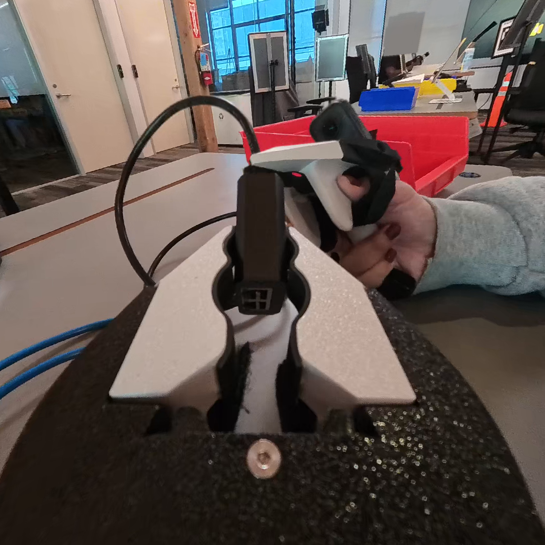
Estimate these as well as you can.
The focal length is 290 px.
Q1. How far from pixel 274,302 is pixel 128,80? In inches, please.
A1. around 194.1 inches

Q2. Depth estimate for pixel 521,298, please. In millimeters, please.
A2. around 256 millimeters

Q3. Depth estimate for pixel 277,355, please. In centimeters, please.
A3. around 21.4 centimeters

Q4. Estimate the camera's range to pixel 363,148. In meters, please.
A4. around 0.193 meters

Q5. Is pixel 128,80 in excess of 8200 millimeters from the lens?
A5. no

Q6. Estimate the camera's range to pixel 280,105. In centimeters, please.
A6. around 207.6 centimeters

